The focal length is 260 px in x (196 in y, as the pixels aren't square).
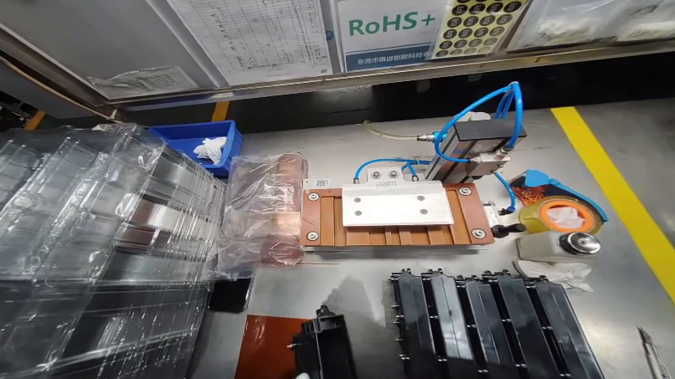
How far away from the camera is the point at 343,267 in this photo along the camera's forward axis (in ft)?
1.715

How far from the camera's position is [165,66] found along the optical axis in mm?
453

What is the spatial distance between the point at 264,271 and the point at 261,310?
0.086 metres

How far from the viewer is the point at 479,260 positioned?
1.689ft

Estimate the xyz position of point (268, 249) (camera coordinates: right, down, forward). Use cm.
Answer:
(-11.7, 13.5, 44.7)

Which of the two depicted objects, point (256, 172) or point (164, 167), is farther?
point (256, 172)

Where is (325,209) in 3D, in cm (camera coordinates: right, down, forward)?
(-2.2, 4.6, 47.6)

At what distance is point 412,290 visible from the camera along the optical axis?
414 millimetres

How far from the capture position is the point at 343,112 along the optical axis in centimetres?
172.8

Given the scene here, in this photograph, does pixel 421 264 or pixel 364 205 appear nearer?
pixel 364 205

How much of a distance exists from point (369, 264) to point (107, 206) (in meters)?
0.440

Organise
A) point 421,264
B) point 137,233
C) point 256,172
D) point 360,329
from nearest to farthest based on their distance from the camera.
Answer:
1. point 137,233
2. point 360,329
3. point 421,264
4. point 256,172

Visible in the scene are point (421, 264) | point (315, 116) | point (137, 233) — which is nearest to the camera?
point (137, 233)

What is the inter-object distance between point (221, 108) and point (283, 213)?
1555 mm

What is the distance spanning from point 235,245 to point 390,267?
0.289m

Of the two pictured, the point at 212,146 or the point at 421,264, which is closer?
the point at 421,264

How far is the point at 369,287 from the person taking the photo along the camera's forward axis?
493 millimetres

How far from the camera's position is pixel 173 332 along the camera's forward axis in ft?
1.345

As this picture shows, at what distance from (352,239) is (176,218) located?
29.2 cm

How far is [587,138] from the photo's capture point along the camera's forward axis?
23.43 inches

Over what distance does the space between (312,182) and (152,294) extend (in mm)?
364

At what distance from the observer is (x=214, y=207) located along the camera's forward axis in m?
0.531

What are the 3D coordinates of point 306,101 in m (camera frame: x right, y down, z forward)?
(-0.198, -0.747, 1.649)
